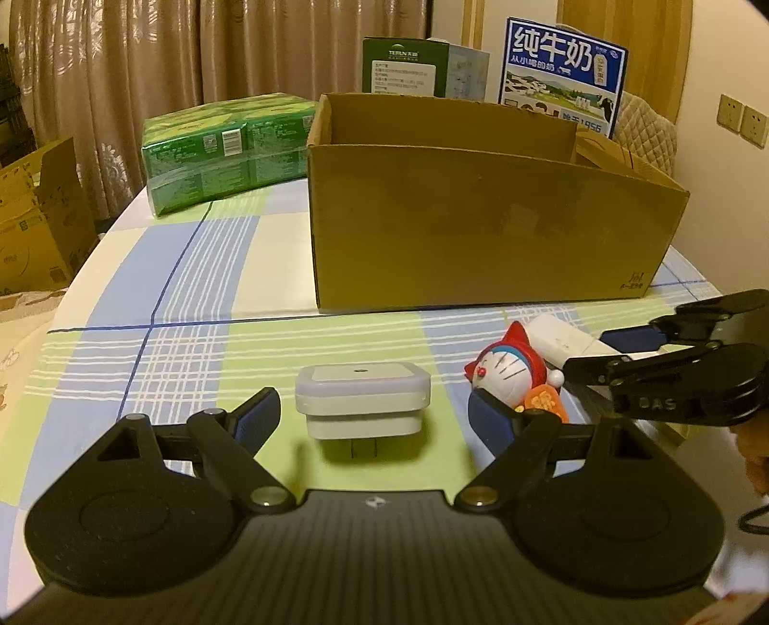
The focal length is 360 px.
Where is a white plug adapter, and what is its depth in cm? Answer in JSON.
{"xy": [363, 400], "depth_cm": 15.1}
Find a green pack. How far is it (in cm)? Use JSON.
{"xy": [226, 149], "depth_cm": 37.8}
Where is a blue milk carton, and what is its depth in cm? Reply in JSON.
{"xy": [563, 72], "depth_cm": 46.3}
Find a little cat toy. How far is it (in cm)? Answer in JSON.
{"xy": [512, 373], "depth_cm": 18.2}
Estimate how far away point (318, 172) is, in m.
0.197
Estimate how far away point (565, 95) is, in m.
0.487
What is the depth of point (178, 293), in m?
0.281
